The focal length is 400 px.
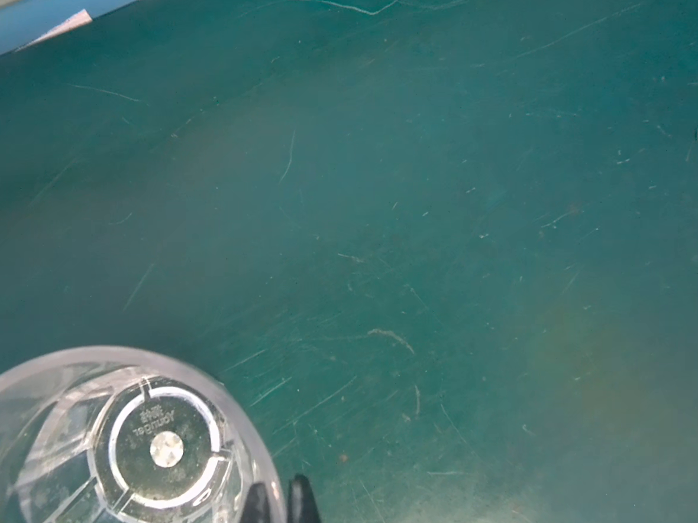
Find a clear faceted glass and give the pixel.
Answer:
(93, 469)

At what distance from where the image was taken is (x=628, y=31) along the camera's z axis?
266 mm

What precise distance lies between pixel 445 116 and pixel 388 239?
0.240ft

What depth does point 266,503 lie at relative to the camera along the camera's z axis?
82mm

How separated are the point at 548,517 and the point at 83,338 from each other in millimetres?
219

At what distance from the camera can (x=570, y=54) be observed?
0.831 feet

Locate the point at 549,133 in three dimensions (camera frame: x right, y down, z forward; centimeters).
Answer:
(10.3, -6.3, 23.8)

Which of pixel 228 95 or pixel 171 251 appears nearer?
pixel 171 251

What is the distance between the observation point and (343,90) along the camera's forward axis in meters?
0.216

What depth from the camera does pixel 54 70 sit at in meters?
0.180

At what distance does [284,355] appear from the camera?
17.8 centimetres

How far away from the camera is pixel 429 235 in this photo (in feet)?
0.685

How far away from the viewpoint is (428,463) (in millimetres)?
184

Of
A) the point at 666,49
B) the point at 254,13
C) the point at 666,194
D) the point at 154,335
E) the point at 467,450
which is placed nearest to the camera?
the point at 154,335

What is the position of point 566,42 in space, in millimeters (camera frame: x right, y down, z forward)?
(118, -115, 255)

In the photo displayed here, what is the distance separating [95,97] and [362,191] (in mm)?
144

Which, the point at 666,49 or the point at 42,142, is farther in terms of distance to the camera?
the point at 666,49

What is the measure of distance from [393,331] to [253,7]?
0.178m
